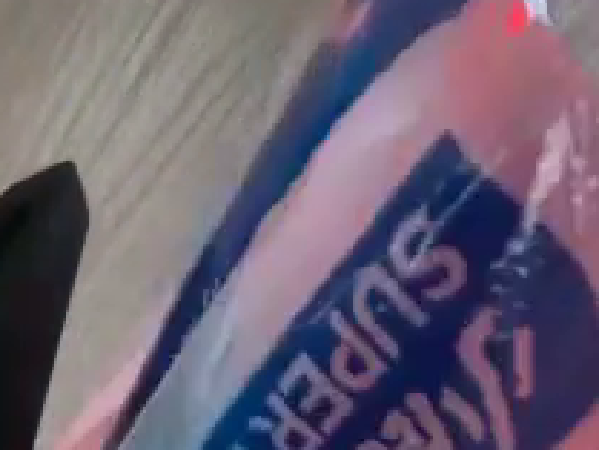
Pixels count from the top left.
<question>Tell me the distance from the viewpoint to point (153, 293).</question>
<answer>26.4 cm</answer>
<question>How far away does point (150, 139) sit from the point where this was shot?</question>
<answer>24.7 cm</answer>
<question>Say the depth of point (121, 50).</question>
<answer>24.0 cm</answer>
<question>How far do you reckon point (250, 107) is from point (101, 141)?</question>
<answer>4.5 cm</answer>
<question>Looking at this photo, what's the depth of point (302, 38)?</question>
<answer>22.3 cm</answer>
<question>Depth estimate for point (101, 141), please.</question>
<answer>25.2 cm</answer>
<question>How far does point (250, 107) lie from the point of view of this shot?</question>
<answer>23.4 cm</answer>
